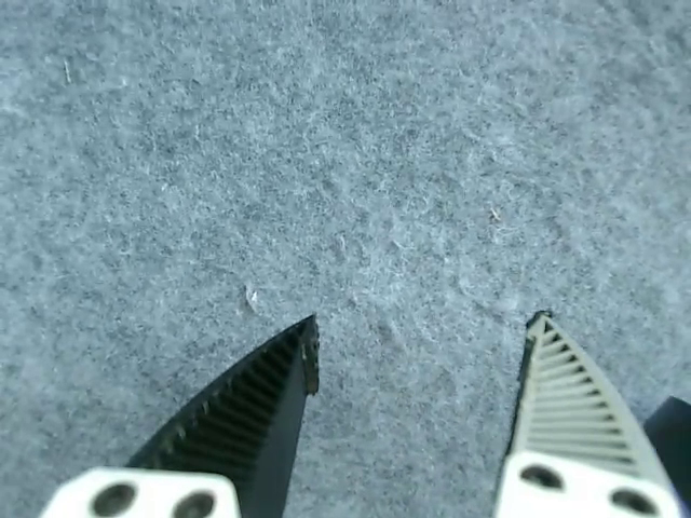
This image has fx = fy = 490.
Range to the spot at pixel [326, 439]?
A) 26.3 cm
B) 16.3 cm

B)

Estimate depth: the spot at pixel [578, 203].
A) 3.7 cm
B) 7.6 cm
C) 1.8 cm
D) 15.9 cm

D)

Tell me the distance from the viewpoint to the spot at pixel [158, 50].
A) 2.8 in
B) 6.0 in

B)

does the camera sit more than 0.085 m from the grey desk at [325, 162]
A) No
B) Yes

B)

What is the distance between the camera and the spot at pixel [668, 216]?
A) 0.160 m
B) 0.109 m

A)

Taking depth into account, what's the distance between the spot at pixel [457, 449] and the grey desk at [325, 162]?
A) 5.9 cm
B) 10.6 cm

B)

